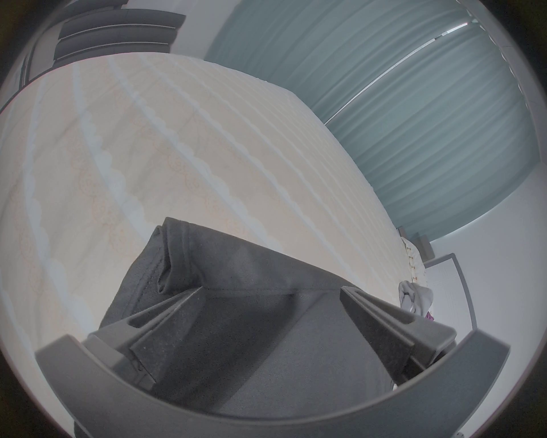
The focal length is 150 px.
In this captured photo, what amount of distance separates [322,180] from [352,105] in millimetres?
1160

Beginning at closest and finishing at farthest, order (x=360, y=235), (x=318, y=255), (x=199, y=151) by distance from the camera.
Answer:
(x=199, y=151) → (x=318, y=255) → (x=360, y=235)

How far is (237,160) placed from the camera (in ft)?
0.593

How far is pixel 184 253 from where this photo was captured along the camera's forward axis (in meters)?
0.084

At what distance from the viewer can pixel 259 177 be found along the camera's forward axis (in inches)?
7.59

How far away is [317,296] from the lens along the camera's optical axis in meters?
0.148

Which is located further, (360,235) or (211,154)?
(360,235)

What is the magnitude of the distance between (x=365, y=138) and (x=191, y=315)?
4.832 feet

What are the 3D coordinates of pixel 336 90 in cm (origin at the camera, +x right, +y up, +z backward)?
(52.0, 105.9, -91.2)

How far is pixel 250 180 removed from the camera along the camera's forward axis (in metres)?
0.179

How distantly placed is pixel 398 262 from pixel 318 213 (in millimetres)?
662

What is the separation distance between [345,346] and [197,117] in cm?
36.8

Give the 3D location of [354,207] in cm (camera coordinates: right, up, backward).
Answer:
(24.4, 3.6, -40.8)

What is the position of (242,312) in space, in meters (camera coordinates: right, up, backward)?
(-0.023, -0.070, -0.098)

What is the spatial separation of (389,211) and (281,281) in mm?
1659

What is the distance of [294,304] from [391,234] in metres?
0.891

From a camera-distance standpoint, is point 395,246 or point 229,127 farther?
point 395,246

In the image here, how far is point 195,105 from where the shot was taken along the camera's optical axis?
0.590 ft

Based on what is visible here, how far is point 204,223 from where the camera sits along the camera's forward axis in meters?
0.120

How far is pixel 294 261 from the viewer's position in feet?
0.491

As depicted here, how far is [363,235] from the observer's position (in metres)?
0.354

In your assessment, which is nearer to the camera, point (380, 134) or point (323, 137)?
point (323, 137)

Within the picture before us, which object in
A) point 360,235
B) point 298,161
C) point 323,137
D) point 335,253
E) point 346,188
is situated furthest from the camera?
point 323,137
